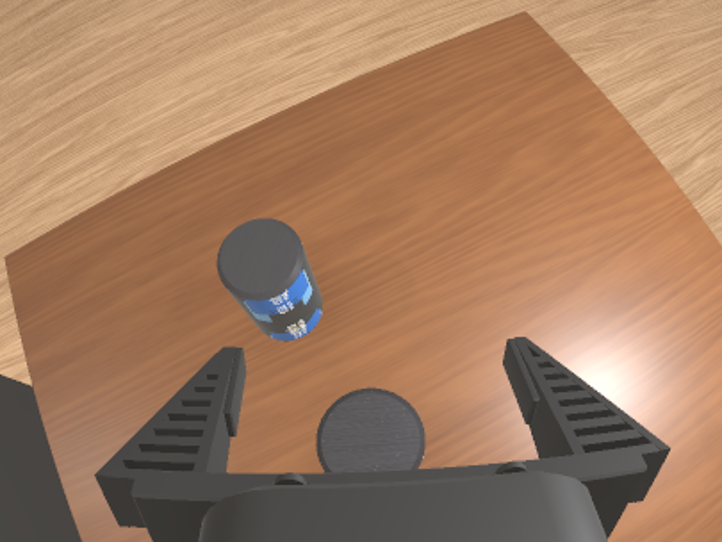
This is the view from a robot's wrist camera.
How much distance separates the camera from the can at x=369, y=434?
a) 37 centimetres
b) 73 centimetres
a
What's the range from the camera to the spot at pixel x=11, y=127?
a) 109 centimetres
b) 259 centimetres
c) 168 centimetres
d) 398 centimetres
c
Need depth of the spot at pixel x=18, y=114 from the camera.
a) 170 centimetres
b) 84 centimetres
a
distance from camera to the spot at pixel x=32, y=200?
a) 155 centimetres
b) 24 centimetres
c) 84 centimetres
d) 45 centimetres
a
What depth does the camera see the spot at pixel x=200, y=305 at?
a) 34 centimetres
b) 81 centimetres
c) 52 centimetres
d) 22 centimetres
c
How far away from the viewer does the spot at pixel x=500, y=61 sit?
a) 62 centimetres
b) 90 centimetres
a
what is distance of the spot at pixel x=391, y=204 to the camera
a) 55 centimetres
b) 86 centimetres
a
What depth does the camera see the spot at pixel x=655, y=507 at?
a) 9 centimetres
b) 26 centimetres
c) 15 centimetres
d) 43 centimetres
d
